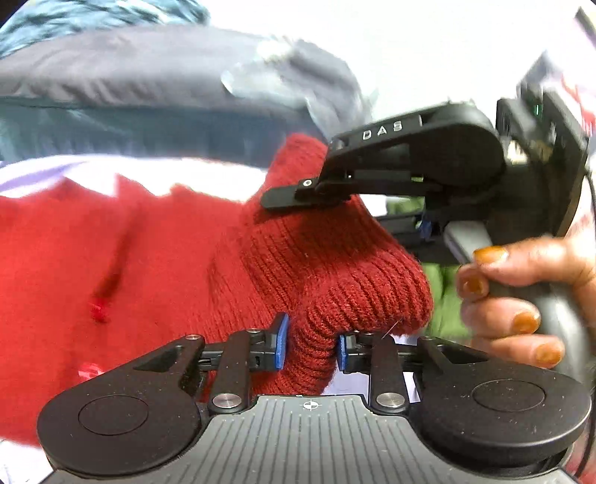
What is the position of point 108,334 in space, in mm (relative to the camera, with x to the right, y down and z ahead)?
(-151, 62, 166)

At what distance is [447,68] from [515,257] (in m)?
1.372

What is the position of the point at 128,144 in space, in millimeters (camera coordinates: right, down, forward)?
(-465, -280, 581)

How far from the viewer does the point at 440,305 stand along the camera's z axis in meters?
0.309

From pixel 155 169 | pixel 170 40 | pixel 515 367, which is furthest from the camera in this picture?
pixel 170 40

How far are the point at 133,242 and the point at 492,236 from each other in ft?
0.951

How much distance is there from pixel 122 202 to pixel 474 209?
1.051 ft

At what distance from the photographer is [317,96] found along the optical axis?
0.553m

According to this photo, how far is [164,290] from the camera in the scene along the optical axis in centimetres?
21.5

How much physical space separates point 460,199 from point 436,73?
1.321 m

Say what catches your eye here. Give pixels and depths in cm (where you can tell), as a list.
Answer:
- dark grey padded cushion (148,82): 47.3 cm
- pale lilac cloth (48,174)
- red knitted woollen garment (156,260): 23.2 cm

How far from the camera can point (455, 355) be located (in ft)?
0.267

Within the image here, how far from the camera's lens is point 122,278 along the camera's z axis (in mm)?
206

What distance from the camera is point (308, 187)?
17.3 centimetres

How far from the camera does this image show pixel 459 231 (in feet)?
0.482

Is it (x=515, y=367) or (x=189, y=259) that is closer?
(x=515, y=367)

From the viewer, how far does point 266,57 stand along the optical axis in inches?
23.52

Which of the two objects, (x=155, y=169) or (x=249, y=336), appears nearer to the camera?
(x=249, y=336)
